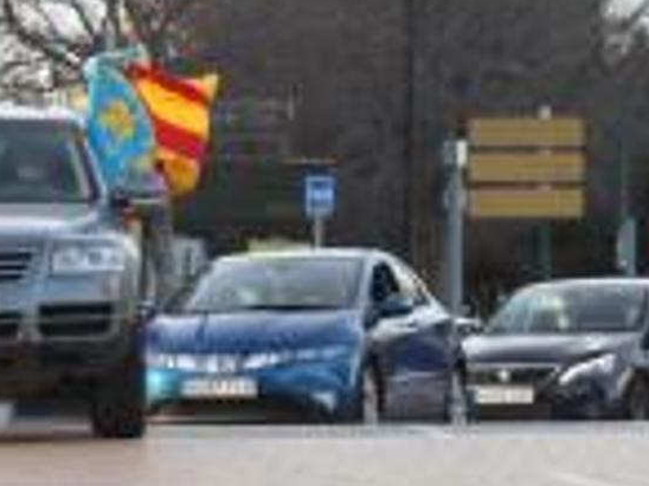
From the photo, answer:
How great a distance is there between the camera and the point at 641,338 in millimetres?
27031

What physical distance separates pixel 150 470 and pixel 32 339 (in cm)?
175

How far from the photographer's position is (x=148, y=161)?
113 feet

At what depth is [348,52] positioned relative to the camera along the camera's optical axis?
65.9m

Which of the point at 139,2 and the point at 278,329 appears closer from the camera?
the point at 278,329

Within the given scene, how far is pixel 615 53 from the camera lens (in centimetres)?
7632

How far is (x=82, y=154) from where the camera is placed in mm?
19046

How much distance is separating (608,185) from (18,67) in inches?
986

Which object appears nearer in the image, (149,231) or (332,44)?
(149,231)

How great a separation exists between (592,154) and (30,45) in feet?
68.9

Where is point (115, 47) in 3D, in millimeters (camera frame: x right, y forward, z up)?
(-3431, 52830, 3206)

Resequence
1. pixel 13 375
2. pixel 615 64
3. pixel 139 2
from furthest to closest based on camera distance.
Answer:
pixel 615 64 → pixel 139 2 → pixel 13 375

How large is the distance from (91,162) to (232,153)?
42.3 m

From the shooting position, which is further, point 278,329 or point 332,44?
point 332,44

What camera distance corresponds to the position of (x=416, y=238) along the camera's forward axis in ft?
213

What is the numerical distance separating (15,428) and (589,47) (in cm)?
5282

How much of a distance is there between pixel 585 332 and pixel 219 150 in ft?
112

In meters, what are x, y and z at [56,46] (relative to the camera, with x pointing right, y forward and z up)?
(-4.84, 58.14, 3.55)

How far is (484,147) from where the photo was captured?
48532 millimetres

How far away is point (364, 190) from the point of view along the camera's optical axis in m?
68.8

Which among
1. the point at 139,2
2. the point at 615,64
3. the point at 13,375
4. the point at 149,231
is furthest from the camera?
the point at 615,64

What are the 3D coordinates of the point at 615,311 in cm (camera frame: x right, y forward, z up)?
(248, 2746, -59)

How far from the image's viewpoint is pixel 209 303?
2424 cm
